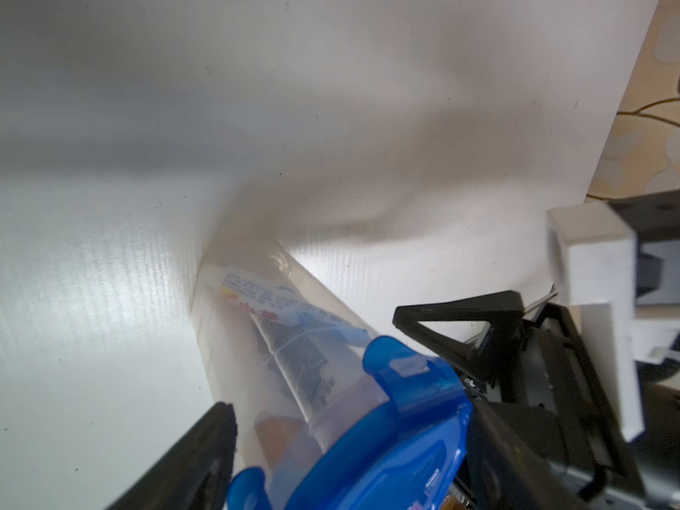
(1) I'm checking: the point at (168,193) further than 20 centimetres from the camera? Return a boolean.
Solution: False
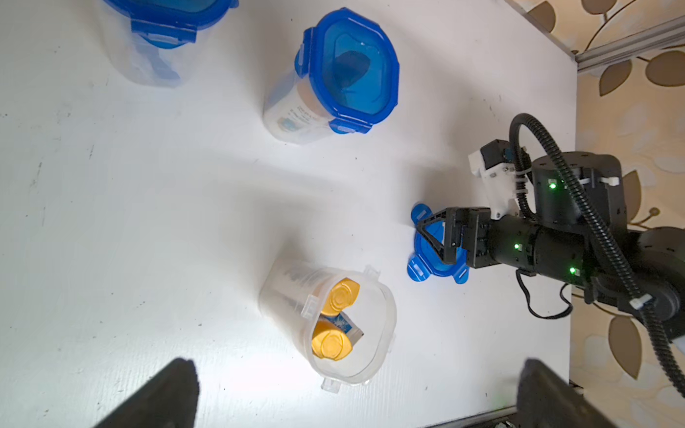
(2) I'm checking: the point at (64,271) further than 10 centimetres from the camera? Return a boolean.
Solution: True
